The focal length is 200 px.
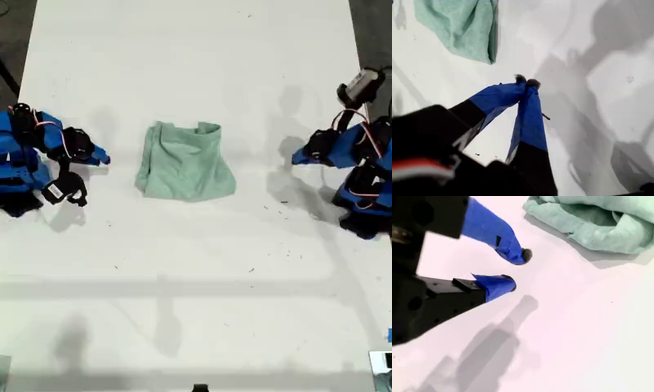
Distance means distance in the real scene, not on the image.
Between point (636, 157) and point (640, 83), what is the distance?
0.07m

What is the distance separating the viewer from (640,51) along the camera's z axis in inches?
7.09

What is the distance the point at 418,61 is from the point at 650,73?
1.458 ft

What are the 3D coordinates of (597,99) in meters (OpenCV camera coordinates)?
(0.079, 0.002, 0.210)

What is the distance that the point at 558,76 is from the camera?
237 mm

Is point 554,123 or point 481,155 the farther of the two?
point 481,155

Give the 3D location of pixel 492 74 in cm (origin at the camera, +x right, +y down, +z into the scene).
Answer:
(-4.5, -3.6, 30.7)

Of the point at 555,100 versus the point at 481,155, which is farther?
the point at 481,155

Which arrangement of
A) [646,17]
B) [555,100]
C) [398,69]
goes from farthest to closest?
[398,69] → [555,100] → [646,17]

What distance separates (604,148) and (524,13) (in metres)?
0.18

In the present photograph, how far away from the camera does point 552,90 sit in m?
0.24

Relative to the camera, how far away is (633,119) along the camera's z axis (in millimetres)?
190

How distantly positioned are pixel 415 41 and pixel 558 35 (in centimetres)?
35.7

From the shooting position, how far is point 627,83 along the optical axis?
19.0cm

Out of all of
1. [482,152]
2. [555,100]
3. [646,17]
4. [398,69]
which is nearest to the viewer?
[646,17]

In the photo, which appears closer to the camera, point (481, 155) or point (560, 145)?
point (560, 145)

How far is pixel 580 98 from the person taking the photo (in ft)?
0.73

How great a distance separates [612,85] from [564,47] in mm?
67

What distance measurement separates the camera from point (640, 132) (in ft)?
0.61

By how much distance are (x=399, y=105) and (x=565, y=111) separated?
496 millimetres

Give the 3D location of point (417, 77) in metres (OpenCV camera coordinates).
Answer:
(-0.237, -0.048, 0.463)

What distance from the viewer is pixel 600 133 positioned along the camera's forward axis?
0.698 ft

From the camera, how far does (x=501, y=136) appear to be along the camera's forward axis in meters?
0.31
